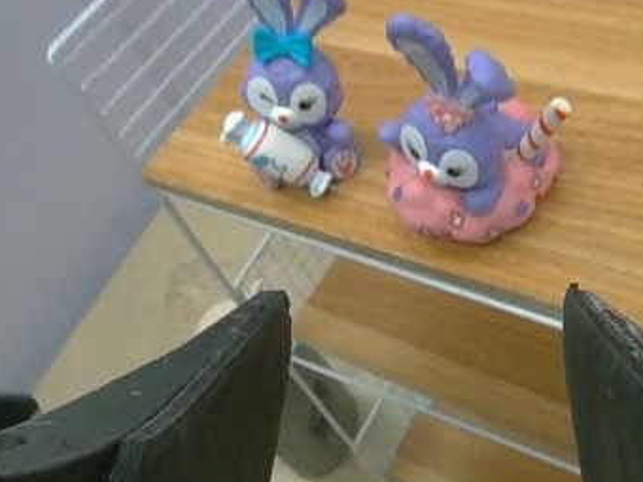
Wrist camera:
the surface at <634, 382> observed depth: 0.091 metres
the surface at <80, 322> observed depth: 0.895 metres
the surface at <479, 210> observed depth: 0.236 metres
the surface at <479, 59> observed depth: 0.196 metres
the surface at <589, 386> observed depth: 0.117 metres
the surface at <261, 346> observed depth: 0.127 metres
